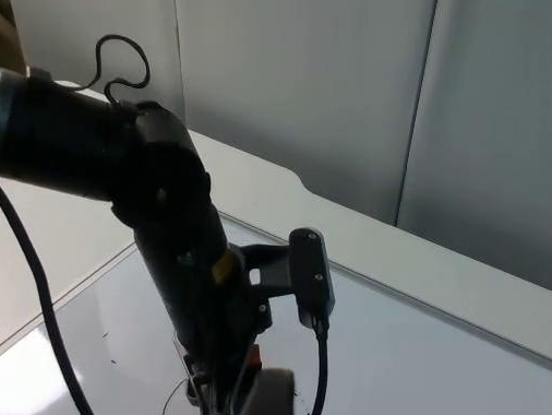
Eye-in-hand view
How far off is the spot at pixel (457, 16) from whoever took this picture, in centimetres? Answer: Somewhere near 72.3 cm.
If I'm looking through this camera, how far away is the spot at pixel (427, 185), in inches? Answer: 33.7 in or so.
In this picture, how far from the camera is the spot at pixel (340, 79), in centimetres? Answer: Roughly 85.4 cm from the viewpoint.
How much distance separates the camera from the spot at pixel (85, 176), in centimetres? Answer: That's 34.1 cm.
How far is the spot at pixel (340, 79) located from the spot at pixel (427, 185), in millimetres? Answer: Just about 174 mm.
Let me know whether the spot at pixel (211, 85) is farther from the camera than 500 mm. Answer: Yes
